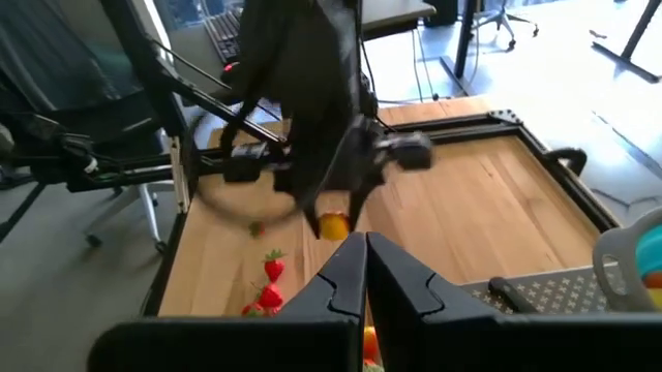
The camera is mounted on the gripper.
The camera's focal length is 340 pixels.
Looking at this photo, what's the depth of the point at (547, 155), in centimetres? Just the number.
67.2

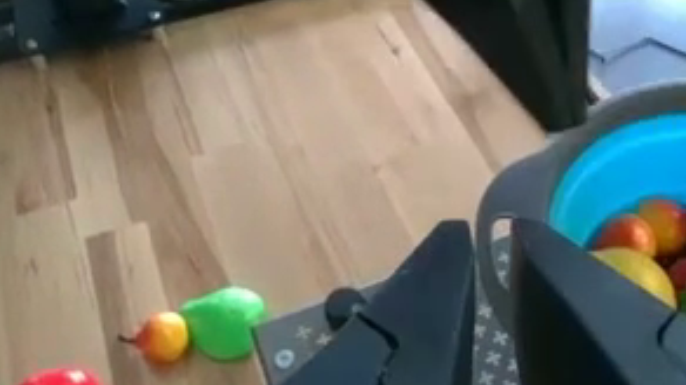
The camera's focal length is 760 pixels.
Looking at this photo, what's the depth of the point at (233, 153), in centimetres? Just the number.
63.6

